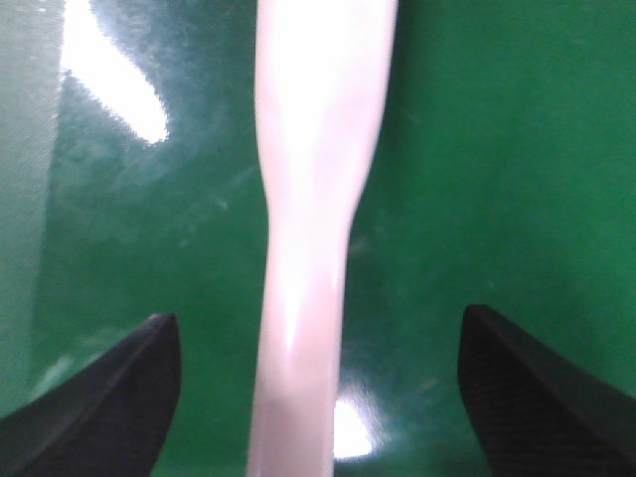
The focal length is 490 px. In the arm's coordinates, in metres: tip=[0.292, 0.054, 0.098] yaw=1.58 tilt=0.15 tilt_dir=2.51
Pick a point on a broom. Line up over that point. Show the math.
Broom: at (308, 247)
Going straight down, the gripper lands at: (310, 301)
Error right in the image ≈ -0.001 m
Error up in the image ≈ 0.015 m
Image right, in the arm's axes = (cos(yaw), sin(yaw)) = (cos(1.58), sin(1.58)) = (-0.009, 1.000)
Image up, in the arm's axes = (-sin(yaw), cos(yaw)) = (-1.000, -0.009)
Move = error right × image right + error up × image up = -0.001 × (-0.009, 1.000) + 0.015 × (-1.000, -0.009) = (-0.015, -0.001) m
Goal = tip + move = (0.292, 0.054) + (-0.015, -0.001) = (0.277, 0.053) m
Length of the move = √((-0.015)² + (-0.001)²) = 0.015 m
Already lined up (within 0.02 m)? 0.015 < 0.02, so yes
